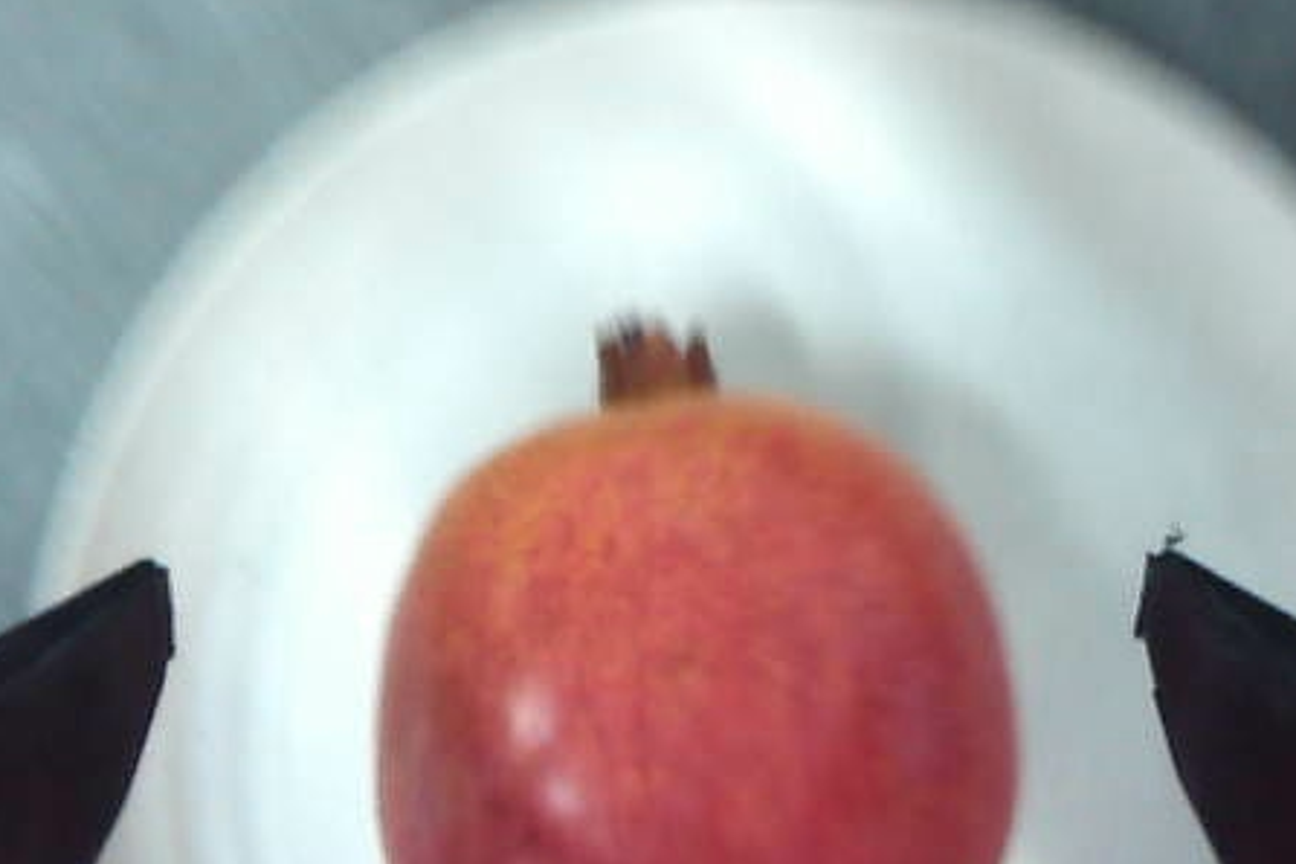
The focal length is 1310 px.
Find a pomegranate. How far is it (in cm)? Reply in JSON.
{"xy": [700, 697], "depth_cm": 12.8}
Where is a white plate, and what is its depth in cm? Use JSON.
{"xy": [943, 218], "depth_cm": 19.9}
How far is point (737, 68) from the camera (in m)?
0.196
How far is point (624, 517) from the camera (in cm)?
13.8
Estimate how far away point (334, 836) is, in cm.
19.8
